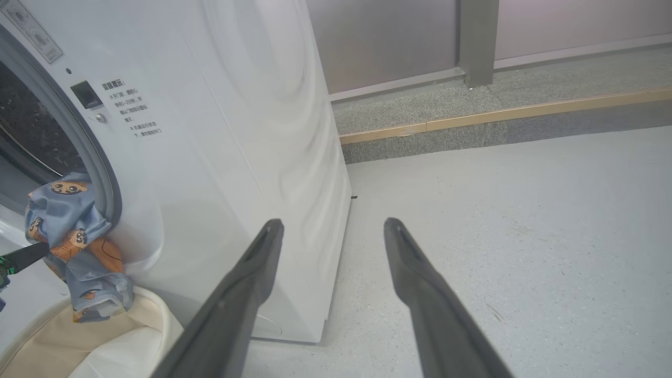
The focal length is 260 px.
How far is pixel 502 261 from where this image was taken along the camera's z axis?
51.4 centimetres

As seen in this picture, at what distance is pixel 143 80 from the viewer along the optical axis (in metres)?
0.185

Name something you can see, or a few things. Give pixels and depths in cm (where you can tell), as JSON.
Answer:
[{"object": "corner sticker", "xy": [32, 32]}, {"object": "washing machine", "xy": [225, 131], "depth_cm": 25.1}, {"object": "dark steel drum", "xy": [27, 131]}]

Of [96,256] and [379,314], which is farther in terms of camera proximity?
[379,314]

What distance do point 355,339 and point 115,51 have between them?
1.630 ft

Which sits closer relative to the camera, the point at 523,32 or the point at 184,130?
the point at 184,130

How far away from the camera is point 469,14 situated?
0.821 meters

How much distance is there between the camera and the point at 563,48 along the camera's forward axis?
0.868 m

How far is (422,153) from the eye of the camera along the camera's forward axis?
860 millimetres

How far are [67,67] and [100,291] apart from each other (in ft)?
0.984

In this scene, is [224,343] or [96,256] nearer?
[224,343]

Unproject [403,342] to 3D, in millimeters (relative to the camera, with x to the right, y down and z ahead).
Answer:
(120, 265, 434)

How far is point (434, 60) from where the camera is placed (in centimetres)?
95.0

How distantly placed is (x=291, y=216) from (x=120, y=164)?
0.670 ft

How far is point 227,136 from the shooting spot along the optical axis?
0.826ft

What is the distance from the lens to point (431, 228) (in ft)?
2.036

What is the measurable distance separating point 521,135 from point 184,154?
0.907 metres

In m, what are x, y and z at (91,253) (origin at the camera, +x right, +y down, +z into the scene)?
(-0.319, 0.089, 0.331)
